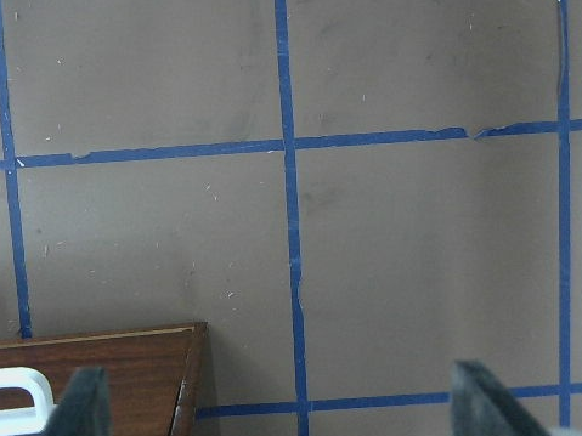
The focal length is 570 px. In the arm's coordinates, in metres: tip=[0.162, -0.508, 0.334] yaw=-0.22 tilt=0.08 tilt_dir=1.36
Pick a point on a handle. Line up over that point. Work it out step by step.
Handle: pixel (27, 420)
Where the gripper would land: (251, 229)
Gap right in the image ~ -0.151 m
Gap up in the image ~ -0.108 m
Image right, in the arm's axes = (cos(yaw), sin(yaw)) = (cos(-0.22), sin(-0.22)) = (0.976, -0.218)
Image up, in the arm's axes = (-sin(yaw), cos(yaw)) = (0.218, 0.976)
Move = gap right * image right + gap up * image up = -0.151 * (0.976, -0.218) + (-0.108) * (0.218, 0.976) = (-0.171, -0.072) m
New position = tip + move = (0.162, -0.508) + (-0.171, -0.072) = (-0.009, -0.580) m
Distance to move = sqrt((-0.171)**2 + (-0.072)**2) = 0.186 m
Lined up already (within 0.02 m)? 0.186 >= 0.02, so no
